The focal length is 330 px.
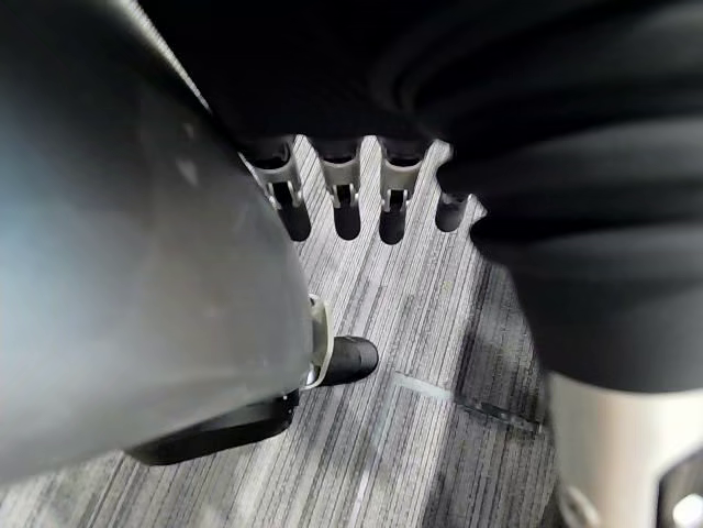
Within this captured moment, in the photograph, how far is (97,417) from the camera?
0.261ft

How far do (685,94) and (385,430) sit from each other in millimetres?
557

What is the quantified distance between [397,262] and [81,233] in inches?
21.27

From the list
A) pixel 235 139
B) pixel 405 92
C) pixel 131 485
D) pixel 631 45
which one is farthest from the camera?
pixel 131 485

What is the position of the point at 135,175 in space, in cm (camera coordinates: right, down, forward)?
(-5.0, -2.2, 7.5)

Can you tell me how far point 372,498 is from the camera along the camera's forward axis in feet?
1.661

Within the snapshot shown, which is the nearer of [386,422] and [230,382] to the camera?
[230,382]

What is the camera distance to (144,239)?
0.253 ft

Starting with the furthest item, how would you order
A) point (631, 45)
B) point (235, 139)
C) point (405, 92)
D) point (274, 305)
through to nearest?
point (274, 305) > point (235, 139) > point (405, 92) > point (631, 45)

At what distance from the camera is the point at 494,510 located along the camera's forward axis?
0.505 m

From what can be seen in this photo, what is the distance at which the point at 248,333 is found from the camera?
11.9 cm

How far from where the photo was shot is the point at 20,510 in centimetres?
49.4

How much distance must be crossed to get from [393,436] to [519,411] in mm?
207

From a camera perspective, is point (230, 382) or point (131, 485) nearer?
point (230, 382)

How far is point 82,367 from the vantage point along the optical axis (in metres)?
0.071

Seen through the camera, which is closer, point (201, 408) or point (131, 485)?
point (201, 408)

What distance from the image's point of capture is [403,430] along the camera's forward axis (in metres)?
0.529

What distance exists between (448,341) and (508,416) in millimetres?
147

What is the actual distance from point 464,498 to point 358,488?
16.2 cm

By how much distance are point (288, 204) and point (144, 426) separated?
0.092 metres

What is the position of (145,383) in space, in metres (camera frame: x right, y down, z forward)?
(-0.055, 0.028, 0.085)

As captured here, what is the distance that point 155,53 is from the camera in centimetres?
8.2

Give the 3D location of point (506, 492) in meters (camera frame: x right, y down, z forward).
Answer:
(0.225, 0.334, 0.512)
